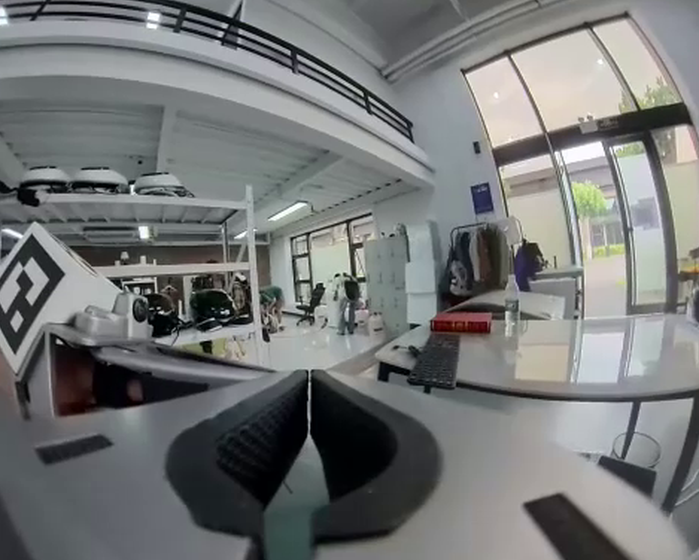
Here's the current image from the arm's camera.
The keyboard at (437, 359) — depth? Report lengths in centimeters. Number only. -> 71.3
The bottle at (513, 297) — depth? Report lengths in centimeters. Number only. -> 96.4
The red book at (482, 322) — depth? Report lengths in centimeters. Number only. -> 95.1
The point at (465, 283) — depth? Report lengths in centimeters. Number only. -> 317.3
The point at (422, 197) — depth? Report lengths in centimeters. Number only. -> 388.3
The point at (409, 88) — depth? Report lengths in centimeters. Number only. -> 366.3
